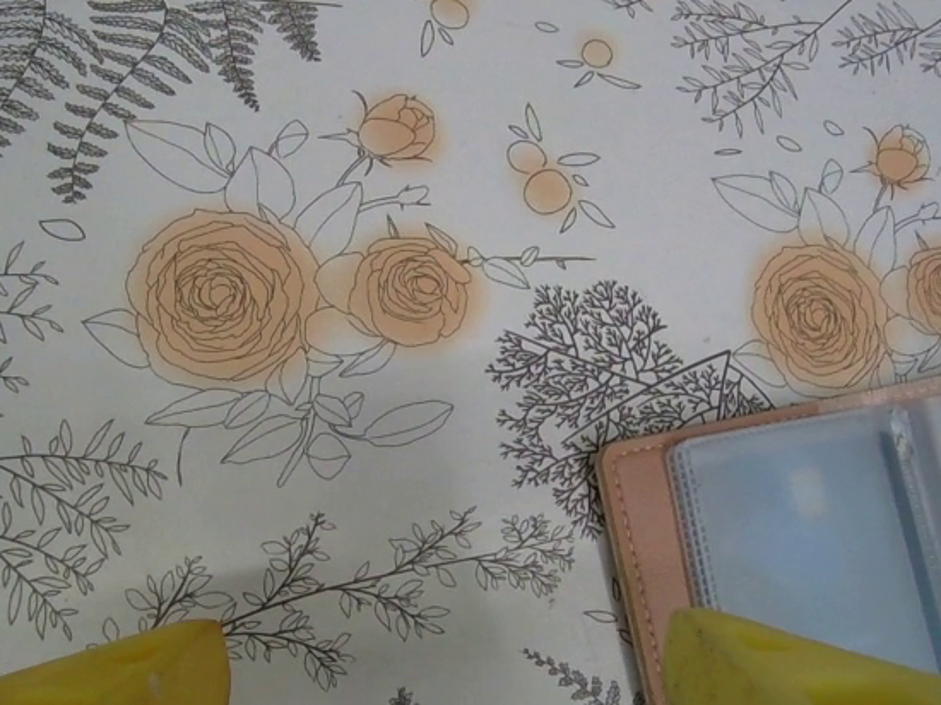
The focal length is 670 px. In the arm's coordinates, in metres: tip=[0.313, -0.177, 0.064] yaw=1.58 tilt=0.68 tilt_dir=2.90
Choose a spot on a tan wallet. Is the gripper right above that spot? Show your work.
Tan wallet: at (635, 476)
Where the gripper would land: (398, 614)
Gap right in the picture ~ 0.051 m
Gap up in the picture ~ 0.029 m
Picture right, in the arm's axes = (cos(yaw), sin(yaw)) = (cos(1.58), sin(1.58)) = (-0.009, 1.000)
Picture up, in the arm's axes = (-sin(yaw), cos(yaw)) = (-1.000, -0.009)
Move = gap right * picture right + gap up * picture up = 0.051 * (-0.009, 1.000) + 0.029 * (-1.000, -0.009) = (-0.029, 0.051) m
Target = tip + move = (0.313, -0.177) + (-0.029, 0.051) = (0.284, -0.126) m
Length of the move = sqrt((-0.029)**2 + 0.051**2) = 0.059 m
Lined up (within 0.02 m)? 0.059 >= 0.02, so no
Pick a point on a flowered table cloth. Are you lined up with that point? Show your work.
Flowered table cloth: at (281, 293)
Where the gripper would land: (398, 614)
Gap right in the picture ~ -0.026 m
Gap up in the picture ~ 0.068 m
Picture right, in the arm's axes = (cos(yaw), sin(yaw)) = (cos(1.58), sin(1.58)) = (-0.009, 1.000)
Picture up, in the arm's axes = (-sin(yaw), cos(yaw)) = (-1.000, -0.009)
Move = gap right * picture right + gap up * picture up = -0.026 * (-0.009, 1.000) + 0.068 * (-1.000, -0.009) = (-0.068, -0.027) m
Target = tip + move = (0.313, -0.177) + (-0.068, -0.027) = (0.245, -0.204) m
Length of the move = sqrt((-0.068)**2 + (-0.027)**2) = 0.073 m
Lined up (within 0.02 m)? 0.073 >= 0.02, so no
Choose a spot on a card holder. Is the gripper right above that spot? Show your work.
Card holder: at (828, 524)
Where the gripper would land: (398, 614)
Gap right in the picture ~ 0.096 m
Gap up in the picture ~ 0.017 m
Picture right, in the arm's axes = (cos(yaw), sin(yaw)) = (cos(1.58), sin(1.58)) = (-0.009, 1.000)
Picture up, in the arm's axes = (-sin(yaw), cos(yaw)) = (-1.000, -0.009)
Move = gap right * picture right + gap up * picture up = 0.096 * (-0.009, 1.000) + 0.017 * (-1.000, -0.009) = (-0.018, 0.096) m
Target = tip + move = (0.313, -0.177) + (-0.018, 0.096) = (0.295, -0.081) m
Length of the move = sqrt((-0.018)**2 + 0.096**2) = 0.098 m
Lined up (within 0.02 m)? 0.098 >= 0.02, so no
